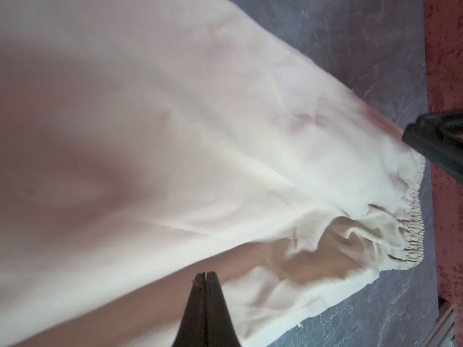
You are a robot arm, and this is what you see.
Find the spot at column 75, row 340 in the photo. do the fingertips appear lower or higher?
Higher
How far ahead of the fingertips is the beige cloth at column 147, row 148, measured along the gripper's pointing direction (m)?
0.075 meters
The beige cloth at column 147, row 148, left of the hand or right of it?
Left
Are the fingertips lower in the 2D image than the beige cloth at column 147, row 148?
Yes
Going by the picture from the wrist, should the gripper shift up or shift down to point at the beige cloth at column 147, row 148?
Up
